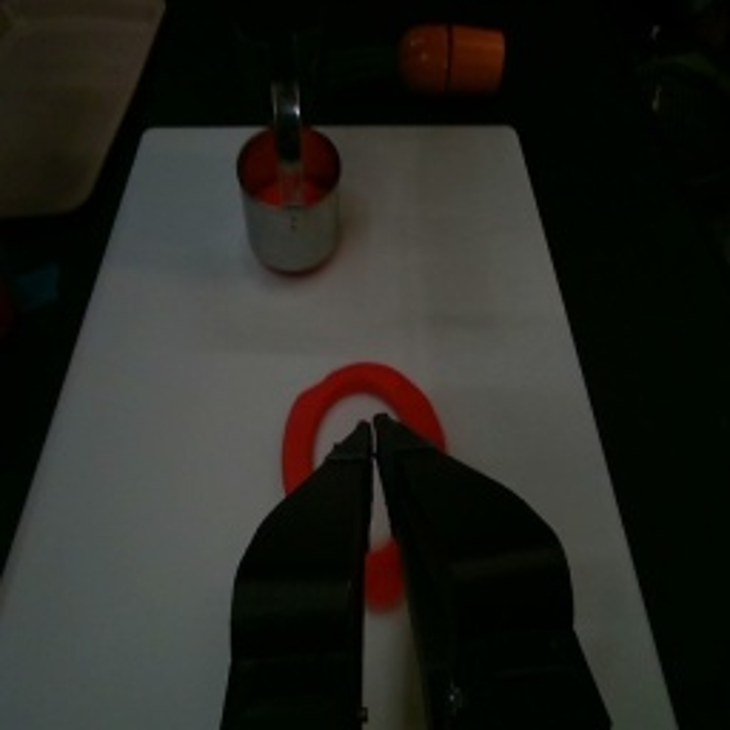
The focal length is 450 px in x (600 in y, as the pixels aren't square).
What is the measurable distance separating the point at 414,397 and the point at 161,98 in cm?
27.5

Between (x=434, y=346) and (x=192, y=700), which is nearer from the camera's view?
(x=192, y=700)

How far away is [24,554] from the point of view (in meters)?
0.194

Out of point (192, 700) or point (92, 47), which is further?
point (92, 47)

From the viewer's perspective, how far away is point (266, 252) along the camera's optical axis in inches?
9.93

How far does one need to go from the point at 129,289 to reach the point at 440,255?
18.5cm

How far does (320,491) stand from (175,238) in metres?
0.227

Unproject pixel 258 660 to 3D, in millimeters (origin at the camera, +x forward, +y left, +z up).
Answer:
(69, 17, -35)

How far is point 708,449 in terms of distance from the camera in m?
0.215

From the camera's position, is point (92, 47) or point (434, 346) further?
point (92, 47)

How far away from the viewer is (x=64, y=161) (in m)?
0.307

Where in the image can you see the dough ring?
(303, 423)

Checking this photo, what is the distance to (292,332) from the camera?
0.246 meters

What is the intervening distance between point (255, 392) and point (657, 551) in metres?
0.196

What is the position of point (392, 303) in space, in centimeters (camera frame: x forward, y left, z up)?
(25.4, -1.5, 2.7)

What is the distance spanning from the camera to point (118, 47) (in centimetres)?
37.1

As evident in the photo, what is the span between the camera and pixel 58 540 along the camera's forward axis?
197mm

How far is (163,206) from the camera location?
29.0 cm
